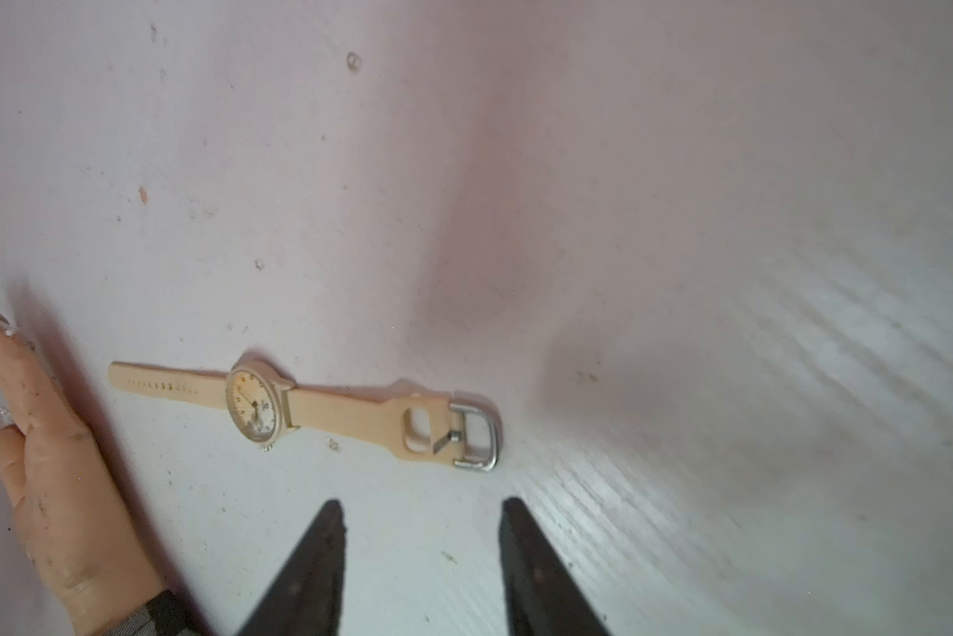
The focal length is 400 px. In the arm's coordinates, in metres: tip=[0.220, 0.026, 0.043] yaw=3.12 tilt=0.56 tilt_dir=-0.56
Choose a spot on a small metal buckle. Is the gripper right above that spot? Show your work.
Small metal buckle: at (482, 465)
Going straight down, the gripper lands at: (489, 447)
Offset right in the picture ≈ -0.002 m
Offset up in the picture ≈ -0.007 m
Picture right, in the arm's axes = (cos(yaw), sin(yaw)) = (cos(3.12), sin(3.12)) = (-1.000, 0.022)
Picture up, in the arm's axes = (-sin(yaw), cos(yaw)) = (-0.022, -1.000)
Move = offset right × picture right + offset up × picture up = -0.002 × (-1.000, 0.022) + (-0.007) × (-0.022, -1.000) = (0.002, 0.007) m
Target = tip + move = (0.220, 0.026) + (0.002, 0.007) = (0.222, 0.033) m
Length of the move = √(0.002² + 0.007²) = 0.007 m
Lined up (within 0.02 m)? 0.007 < 0.02, so yes
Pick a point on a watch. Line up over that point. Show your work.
Watch: at (270, 408)
Going straight down, the gripper lands at: (489, 447)
Offset right in the picture ≈ -0.093 m
Offset up in the picture ≈ -0.008 m (as if seen from straight overhead; perspective puts the point's pixel above the landing spot)
Picture right, in the arm's axes = (cos(yaw), sin(yaw)) = (cos(3.12), sin(3.12)) = (-1.000, 0.022)
Picture up, in the arm's axes = (-sin(yaw), cos(yaw)) = (-0.022, -1.000)
Move = offset right × picture right + offset up × picture up = -0.093 × (-1.000, 0.022) + (-0.008) × (-0.022, -1.000) = (0.093, 0.006) m
Target = tip + move = (0.220, 0.026) + (0.093, 0.006) = (0.313, 0.032) m
Length of the move = √(0.093² + 0.006²) = 0.093 m
Lined up before the move (within 0.02 m)? 0.093 ≥ 0.02, so no
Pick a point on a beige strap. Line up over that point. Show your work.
Beige strap: at (342, 415)
Going straight down, the gripper lands at: (489, 447)
Offset right in the picture ≈ -0.058 m
Offset up in the picture ≈ -0.004 m
Picture right, in the arm's axes = (cos(yaw), sin(yaw)) = (cos(3.12), sin(3.12)) = (-1.000, 0.022)
Picture up, in the arm's axes = (-sin(yaw), cos(yaw)) = (-0.022, -1.000)
Move = offset right × picture right + offset up × picture up = -0.058 × (-1.000, 0.022) + (-0.004) × (-0.022, -1.000) = (0.058, 0.003) m
Target = tip + move = (0.220, 0.026) + (0.058, 0.003) = (0.278, 0.029) m
Length of the move = √(0.058² + 0.003²) = 0.058 m
Lined up before the move (within 0.02 m)? 0.058 ≥ 0.02, so no
